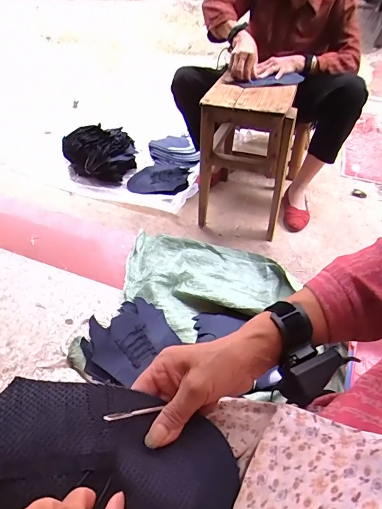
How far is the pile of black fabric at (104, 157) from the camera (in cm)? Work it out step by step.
Endpoints: (62, 152), (137, 152)
Physical span ≈ 31.2 cm
Span in pixels = 137 − 62 = 75 px
Focal length ≈ 360 px
Distance = focal length × physical span / span in pixels = 360 × 31.2 / 75 = 149.8 cm
